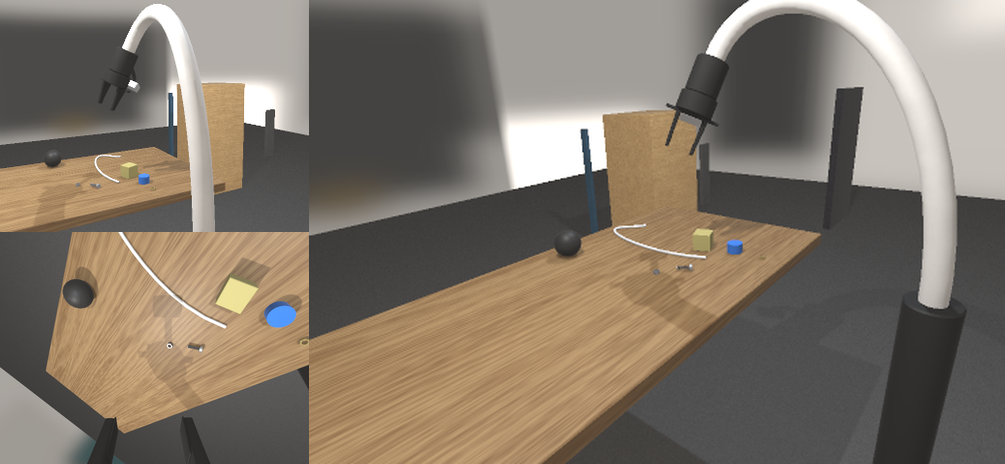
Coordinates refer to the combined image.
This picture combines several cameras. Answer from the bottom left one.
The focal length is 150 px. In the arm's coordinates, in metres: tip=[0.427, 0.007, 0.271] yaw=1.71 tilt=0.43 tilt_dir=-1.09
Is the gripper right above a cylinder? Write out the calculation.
Cylinder: pixel (279, 314)
Going straight down, the gripper lands at: (198, 312)
Error right in the image ≈ 0.126 m
Error up in the image ≈ 0.025 m
Image right, in the arm's axes = (cos(yaw), sin(yaw)) = (cos(1.71), sin(1.71)) = (-0.139, 0.990)
Image up, in the arm's axes = (-sin(yaw), cos(yaw)) = (-0.990, -0.139)
Move = error right × image right + error up × image up = 0.126 × (-0.139, 0.990) + 0.025 × (-0.990, -0.139) = (-0.042, 0.121) m
Target = tip + move = (0.427, 0.007) + (-0.042, 0.121) = (0.385, 0.128) m
Distance to move = √((-0.042)² + 0.121²) = 0.128 m
Lined up (within 0.02 m)? 0.128 ≥ 0.02, so no
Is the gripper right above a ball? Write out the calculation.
Ball: pixel (77, 293)
Going straight down, the gripper lands at: (198, 312)
Error right in the image ≈ -0.258 m
Error up in the image ≈ 0.018 m
Image right, in the arm's axes = (cos(yaw), sin(yaw)) = (cos(1.71), sin(1.71)) = (-0.139, 0.990)
Image up, in the arm's axes = (-sin(yaw), cos(yaw)) = (-0.990, -0.139)
Move = error right × image right + error up × image up = -0.258 × (-0.139, 0.990) + 0.018 × (-0.990, -0.139) = (0.018, -0.258) m
Target = tip + move = (0.427, 0.007) + (0.018, -0.258) = (0.445, -0.251) m
Distance to move = √(0.018² + (-0.258)²) = 0.259 m
Lined up (within 0.02 m)? 0.259 ≥ 0.02, so no
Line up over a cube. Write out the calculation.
Cube: pixel (236, 293)
Going straight down, the gripper lands at: (198, 312)
Error right in the image ≈ 0.053 m
Error up in the image ≈ 0.052 m
Image right, in the arm's axes = (cos(yaw), sin(yaw)) = (cos(1.71), sin(1.71)) = (-0.139, 0.990)
Image up, in the arm's axes = (-sin(yaw), cos(yaw)) = (-0.990, -0.139)
Move = error right × image right + error up × image up = 0.053 × (-0.139, 0.990) + 0.052 × (-0.990, -0.139) = (-0.059, 0.045) m
Target = tip + move = (0.427, 0.007) + (-0.059, 0.045) = (0.368, 0.052) m
Distance to move = √((-0.059)² + 0.045²) = 0.074 m
Lined up before moving (within 0.02 m)? 0.074 ≥ 0.02, so no
